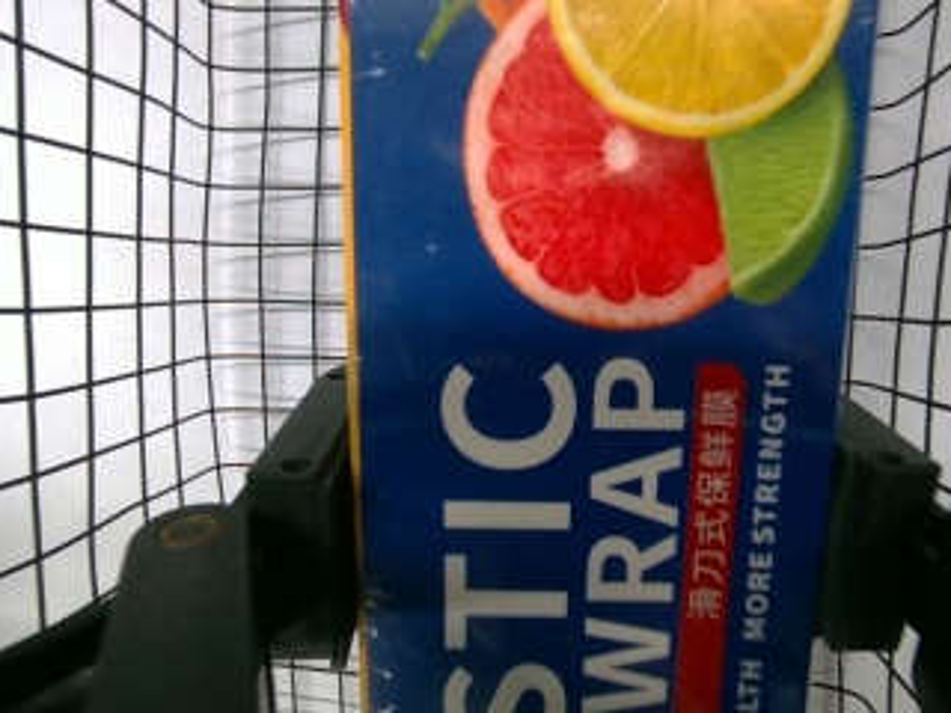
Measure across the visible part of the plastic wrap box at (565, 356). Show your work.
Real size ~ 4.9 cm
Opposite edges: (352, 356), (845, 356)
Apparent size = 845 - 352 = 493 px
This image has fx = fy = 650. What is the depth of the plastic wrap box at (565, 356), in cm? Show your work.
Depth = focal length * real size / apparent size = 650 * 4.9 / 493 = 6.5 cm
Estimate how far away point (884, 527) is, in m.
0.069
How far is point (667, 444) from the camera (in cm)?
6.5
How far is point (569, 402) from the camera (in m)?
0.064
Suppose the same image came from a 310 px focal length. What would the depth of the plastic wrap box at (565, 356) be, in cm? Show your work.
Depth = focal length * real size / apparent size = 310 * 4.9 / 493 = 3.1 cm
